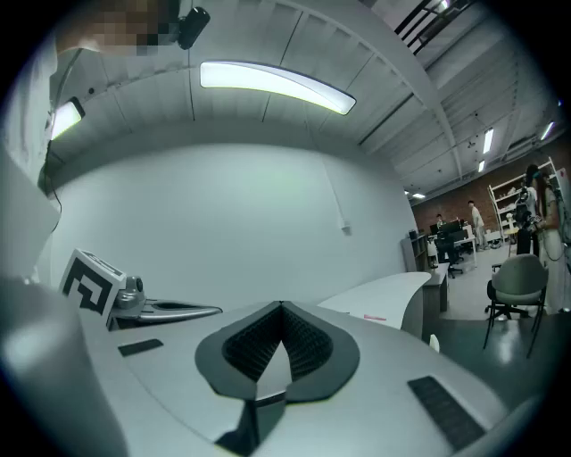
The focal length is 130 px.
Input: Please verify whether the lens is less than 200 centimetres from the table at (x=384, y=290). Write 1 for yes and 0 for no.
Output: 1
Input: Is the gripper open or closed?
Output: It looks closed, with the tips together
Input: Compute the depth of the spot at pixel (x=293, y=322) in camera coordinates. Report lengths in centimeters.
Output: 8.7 centimetres
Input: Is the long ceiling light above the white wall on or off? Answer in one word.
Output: On
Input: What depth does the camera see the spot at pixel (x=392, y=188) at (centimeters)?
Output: 176.4 centimetres
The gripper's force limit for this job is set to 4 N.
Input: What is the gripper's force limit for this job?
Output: The gripper's force limit is 4 N.
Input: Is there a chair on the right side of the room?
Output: Yes, there is a chair
